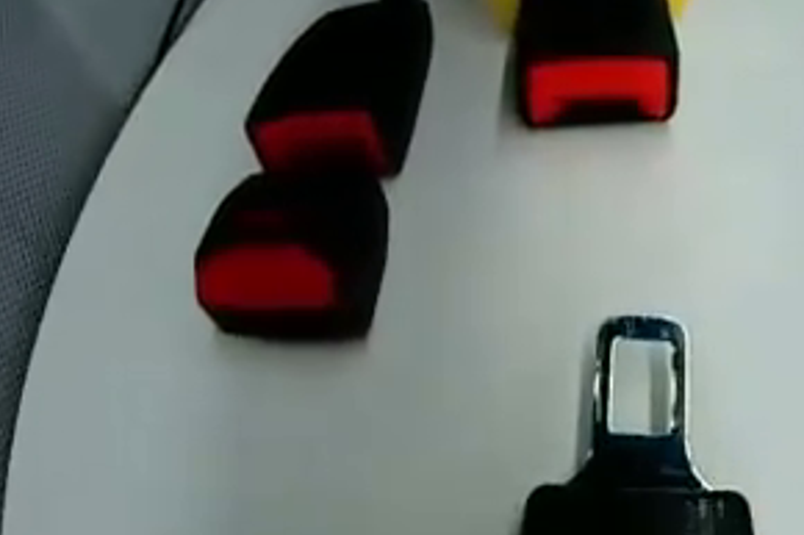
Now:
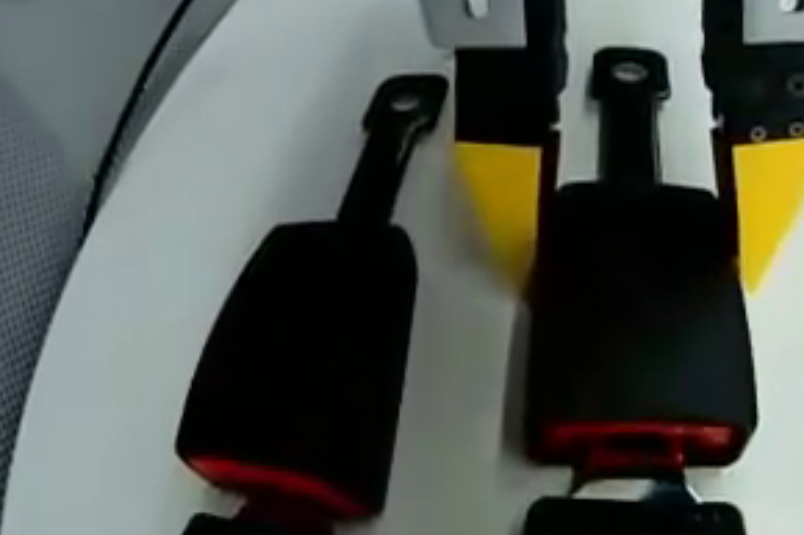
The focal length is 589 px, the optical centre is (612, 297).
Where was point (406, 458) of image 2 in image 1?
[423, 148]
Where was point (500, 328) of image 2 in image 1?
[496, 62]
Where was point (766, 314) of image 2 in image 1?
[699, 49]
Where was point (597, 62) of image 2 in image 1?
out of view
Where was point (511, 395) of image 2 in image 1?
[505, 101]
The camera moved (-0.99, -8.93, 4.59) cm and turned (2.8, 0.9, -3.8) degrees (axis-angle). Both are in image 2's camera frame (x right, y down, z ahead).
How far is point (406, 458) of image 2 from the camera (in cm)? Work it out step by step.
Same point in image 1: (423, 148)
Lens distortion: too large to triangulate
Estimated depth ≈ 14.6 cm
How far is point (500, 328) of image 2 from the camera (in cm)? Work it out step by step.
Same point in image 1: (496, 62)
Lens distortion: too large to triangulate
Estimated depth ≈ 16.7 cm
